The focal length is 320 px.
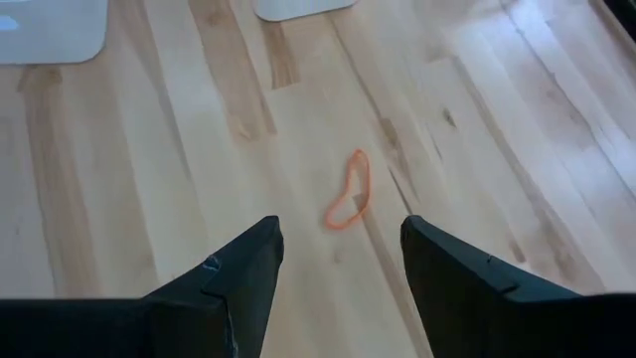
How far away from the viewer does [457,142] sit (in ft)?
1.07

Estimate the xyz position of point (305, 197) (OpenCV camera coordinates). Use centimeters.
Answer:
(-1.0, 1.8, 29.3)

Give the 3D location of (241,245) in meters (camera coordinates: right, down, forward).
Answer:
(-0.019, 0.017, 0.081)

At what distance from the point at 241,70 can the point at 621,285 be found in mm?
416

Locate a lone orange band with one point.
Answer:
[347, 202]

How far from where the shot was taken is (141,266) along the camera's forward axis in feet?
0.86

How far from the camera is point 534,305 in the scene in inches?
2.10

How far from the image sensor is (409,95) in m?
0.34

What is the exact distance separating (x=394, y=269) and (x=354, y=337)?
65mm

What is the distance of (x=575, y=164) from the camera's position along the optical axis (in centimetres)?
33.1

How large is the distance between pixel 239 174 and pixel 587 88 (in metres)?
0.40

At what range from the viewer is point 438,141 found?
323 mm

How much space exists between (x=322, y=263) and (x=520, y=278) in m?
0.22

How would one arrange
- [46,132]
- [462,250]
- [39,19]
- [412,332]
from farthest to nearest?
[39,19]
[46,132]
[412,332]
[462,250]

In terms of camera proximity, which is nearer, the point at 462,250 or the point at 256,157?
the point at 462,250

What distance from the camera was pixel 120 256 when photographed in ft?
0.86

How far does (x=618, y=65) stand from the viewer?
0.38m

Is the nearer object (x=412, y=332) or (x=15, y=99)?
(x=412, y=332)
